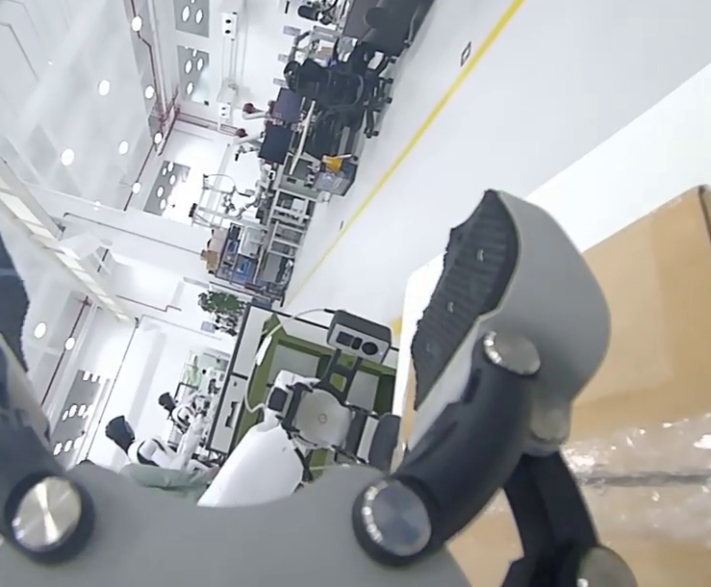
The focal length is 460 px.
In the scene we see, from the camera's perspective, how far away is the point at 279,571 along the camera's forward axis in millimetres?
61

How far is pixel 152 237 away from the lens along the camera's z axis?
5456mm

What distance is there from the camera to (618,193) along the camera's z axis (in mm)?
518

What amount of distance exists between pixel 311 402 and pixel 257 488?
154mm

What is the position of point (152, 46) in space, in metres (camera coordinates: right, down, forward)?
(-2.586, -3.136, 5.092)

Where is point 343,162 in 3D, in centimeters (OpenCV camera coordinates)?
(-13.5, -131.7, 466.8)

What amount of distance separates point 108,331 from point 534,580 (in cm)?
674.7

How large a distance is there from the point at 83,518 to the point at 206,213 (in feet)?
19.150

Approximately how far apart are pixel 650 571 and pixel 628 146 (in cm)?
39.6

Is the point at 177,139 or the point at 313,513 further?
the point at 177,139

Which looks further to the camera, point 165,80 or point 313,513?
point 165,80

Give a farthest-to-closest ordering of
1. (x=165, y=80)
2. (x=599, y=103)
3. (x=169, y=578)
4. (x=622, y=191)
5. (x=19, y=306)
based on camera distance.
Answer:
(x=165, y=80)
(x=599, y=103)
(x=622, y=191)
(x=19, y=306)
(x=169, y=578)

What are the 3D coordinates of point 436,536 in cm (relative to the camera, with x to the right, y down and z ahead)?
(1.0, 3.1, 6.8)

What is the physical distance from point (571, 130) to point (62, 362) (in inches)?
254.17

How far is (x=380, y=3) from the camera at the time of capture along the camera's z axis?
3.673m

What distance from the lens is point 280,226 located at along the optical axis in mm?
5595

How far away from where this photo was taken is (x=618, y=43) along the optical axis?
1.561 m

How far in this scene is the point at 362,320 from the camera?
1.852 ft

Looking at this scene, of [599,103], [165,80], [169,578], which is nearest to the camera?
[169,578]

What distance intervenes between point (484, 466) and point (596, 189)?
0.549 metres

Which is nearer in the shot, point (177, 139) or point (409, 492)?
point (409, 492)

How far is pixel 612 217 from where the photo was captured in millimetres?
521

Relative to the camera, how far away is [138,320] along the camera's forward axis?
5.940 m
